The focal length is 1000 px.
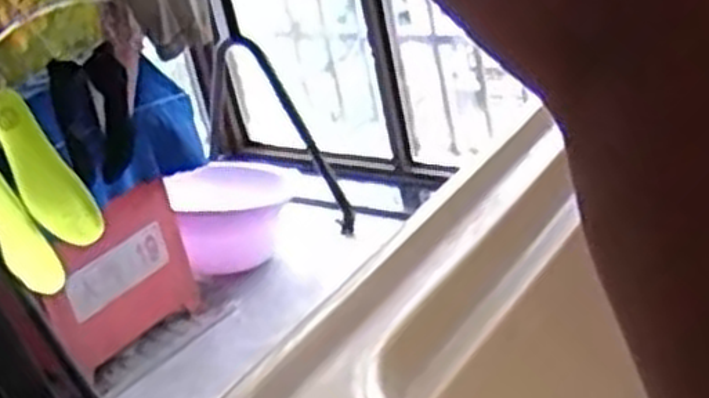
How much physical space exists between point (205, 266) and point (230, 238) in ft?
0.280

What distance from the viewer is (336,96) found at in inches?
97.55

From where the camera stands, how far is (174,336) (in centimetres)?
195.5

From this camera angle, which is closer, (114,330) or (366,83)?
(114,330)

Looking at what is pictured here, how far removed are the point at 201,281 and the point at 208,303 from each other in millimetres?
65

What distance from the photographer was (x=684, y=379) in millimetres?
261

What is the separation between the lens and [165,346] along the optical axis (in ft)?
6.335

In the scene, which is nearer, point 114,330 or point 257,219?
point 114,330

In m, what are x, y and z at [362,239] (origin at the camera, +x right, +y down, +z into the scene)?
(0.018, 0.088, 2.193)

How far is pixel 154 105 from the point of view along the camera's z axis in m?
1.811

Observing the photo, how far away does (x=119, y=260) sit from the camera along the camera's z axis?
186.0 centimetres

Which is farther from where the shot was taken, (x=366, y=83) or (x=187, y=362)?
(x=366, y=83)

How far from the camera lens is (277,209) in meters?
2.228

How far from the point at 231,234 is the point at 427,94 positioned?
0.577 m

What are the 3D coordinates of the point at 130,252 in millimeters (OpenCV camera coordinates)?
(-416, 99, 1862)

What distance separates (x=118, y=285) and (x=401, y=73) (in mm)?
880

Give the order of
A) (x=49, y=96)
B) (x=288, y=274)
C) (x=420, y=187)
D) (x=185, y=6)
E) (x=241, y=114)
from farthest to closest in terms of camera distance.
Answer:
(x=241, y=114) → (x=420, y=187) → (x=288, y=274) → (x=185, y=6) → (x=49, y=96)

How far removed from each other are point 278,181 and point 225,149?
0.380 meters

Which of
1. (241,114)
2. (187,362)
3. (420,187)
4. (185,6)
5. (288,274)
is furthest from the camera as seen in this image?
(241,114)

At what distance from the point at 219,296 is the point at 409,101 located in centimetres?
67.8

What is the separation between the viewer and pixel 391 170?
2.326m

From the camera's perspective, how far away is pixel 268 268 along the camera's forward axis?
6.910 feet

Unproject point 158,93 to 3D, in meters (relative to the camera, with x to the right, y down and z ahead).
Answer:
(-0.357, -0.192, 1.810)
